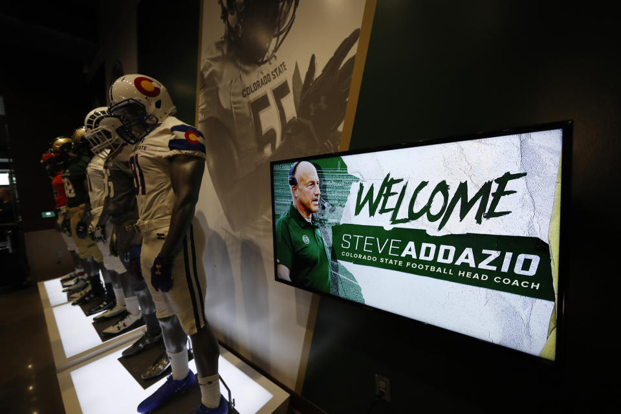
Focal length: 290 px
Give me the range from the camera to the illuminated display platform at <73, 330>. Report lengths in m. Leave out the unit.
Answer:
2.264
